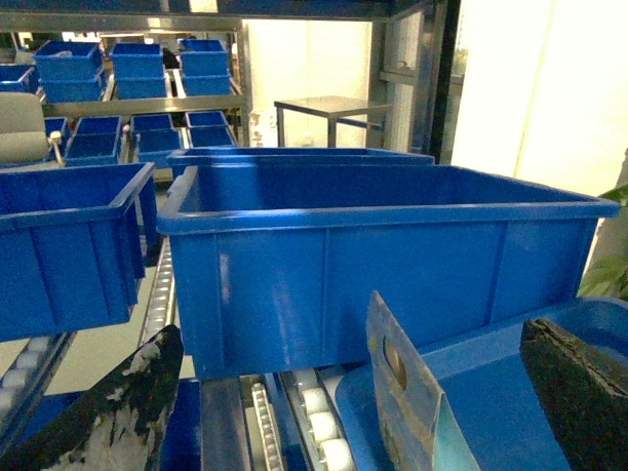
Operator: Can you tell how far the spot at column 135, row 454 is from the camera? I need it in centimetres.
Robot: 7.9
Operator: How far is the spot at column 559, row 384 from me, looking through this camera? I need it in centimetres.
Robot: 8.6
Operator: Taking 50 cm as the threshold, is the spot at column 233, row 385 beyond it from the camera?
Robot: No.
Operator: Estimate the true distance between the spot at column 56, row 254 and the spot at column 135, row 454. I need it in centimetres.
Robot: 53.7
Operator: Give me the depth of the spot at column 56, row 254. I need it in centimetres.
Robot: 52.8
